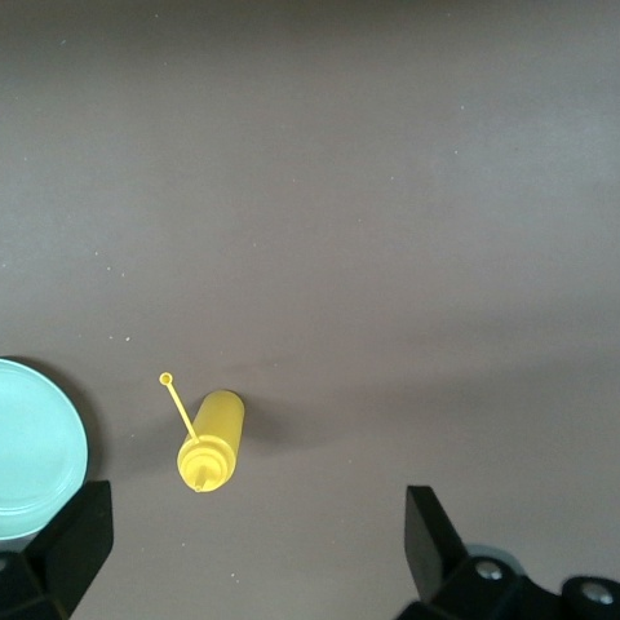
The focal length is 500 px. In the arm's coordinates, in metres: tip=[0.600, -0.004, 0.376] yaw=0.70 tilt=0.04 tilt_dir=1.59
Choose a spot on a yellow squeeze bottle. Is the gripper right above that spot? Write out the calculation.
Yellow squeeze bottle: pixel (208, 455)
Going straight down, the gripper lands at: (274, 337)
Offset right in the picture ≈ -0.053 m
Offset up in the picture ≈ -0.076 m
Picture right, in the arm's axes = (cos(yaw), sin(yaw)) = (cos(0.70), sin(0.70)) = (0.765, 0.644)
Picture up, in the arm's axes = (-sin(yaw), cos(yaw)) = (-0.644, 0.765)
Move = offset right · picture right + offset up · picture up = -0.053 · (0.765, 0.644) + (-0.076) · (-0.644, 0.765) = (0.008, -0.092) m
New position = tip + move = (0.600, -0.004) + (0.008, -0.092) = (0.608, -0.096) m
Distance to move = √(0.008² + (-0.092)²) = 0.092 m
Lined up (within 0.02 m)? 0.092 ≥ 0.02, so no
